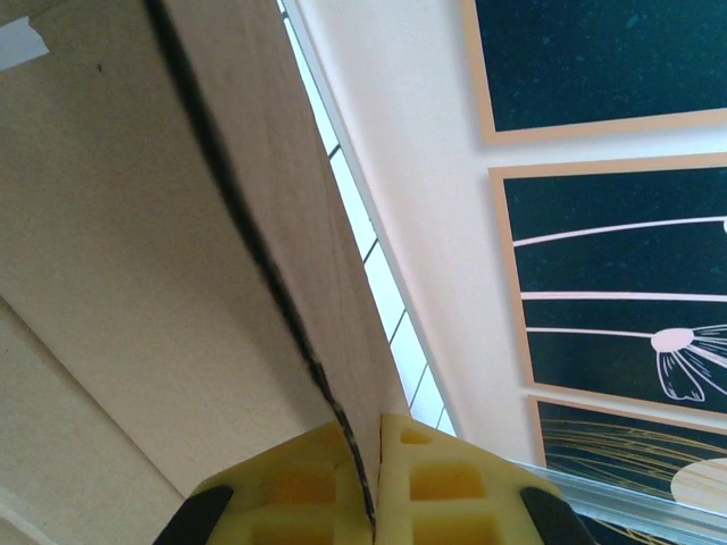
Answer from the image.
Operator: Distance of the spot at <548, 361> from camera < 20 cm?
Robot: no
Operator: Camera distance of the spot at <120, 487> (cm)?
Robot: ~20.3 cm
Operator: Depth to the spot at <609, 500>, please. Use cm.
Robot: ~67.7 cm
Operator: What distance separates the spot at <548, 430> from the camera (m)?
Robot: ~0.637 m
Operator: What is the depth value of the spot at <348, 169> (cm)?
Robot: ~37.2 cm
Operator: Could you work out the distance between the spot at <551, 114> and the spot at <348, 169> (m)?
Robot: ~0.158 m
